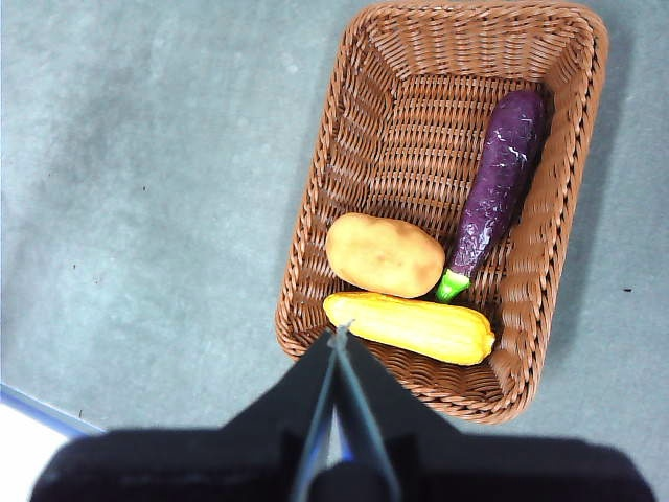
How far back from the lens is the corn cob near (410, 327)?
Answer:
roughly 34.5 centimetres
How far back from the lens is the eggplant near (497, 190)?
Answer:
roughly 34.0 centimetres
How far back from the lens is the table near (147, 188)?
Answer:
roughly 50.3 centimetres
How far back from the lens is point (263, 31)?
Answer:
roughly 47.9 centimetres
How far back from the lens is the basket near (444, 200)?
Answer:
roughly 38.8 centimetres
How far back from the lens is the potato near (384, 256)?
Answer:
roughly 33.8 centimetres
Give the depth of point (329, 226) relative to the camera.
Answer:
roughly 38.7 centimetres
